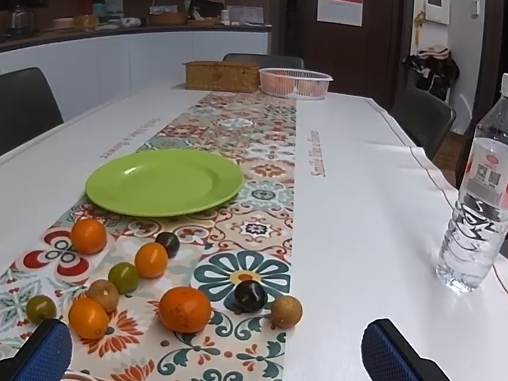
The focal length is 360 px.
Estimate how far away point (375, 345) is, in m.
0.098
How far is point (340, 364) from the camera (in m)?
0.239
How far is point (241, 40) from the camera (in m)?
1.928
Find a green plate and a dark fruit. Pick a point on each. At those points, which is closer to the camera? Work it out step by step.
Green plate: at (152, 183), depth ≈ 49.2 cm
Dark fruit: at (248, 292), depth ≈ 28.1 cm
Depths: 28.1 < 49.2
Closer: dark fruit
